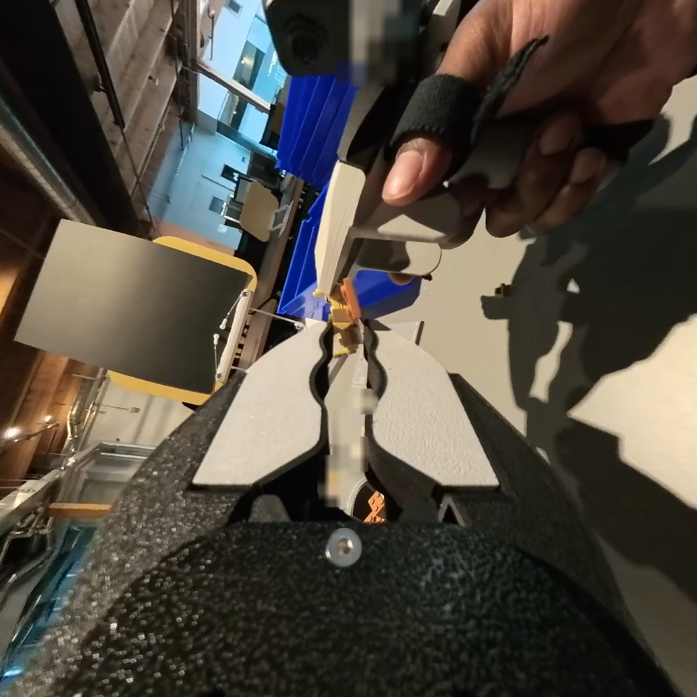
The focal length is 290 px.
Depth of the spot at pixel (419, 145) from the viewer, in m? roughly 0.11 m
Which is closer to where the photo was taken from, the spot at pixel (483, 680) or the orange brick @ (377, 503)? the spot at pixel (483, 680)
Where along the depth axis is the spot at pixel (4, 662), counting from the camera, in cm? roughly 441 cm
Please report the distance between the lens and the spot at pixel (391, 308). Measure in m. roughly 0.40 m
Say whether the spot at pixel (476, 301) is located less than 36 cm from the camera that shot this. yes
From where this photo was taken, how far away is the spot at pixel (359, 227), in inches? roughly 5 in
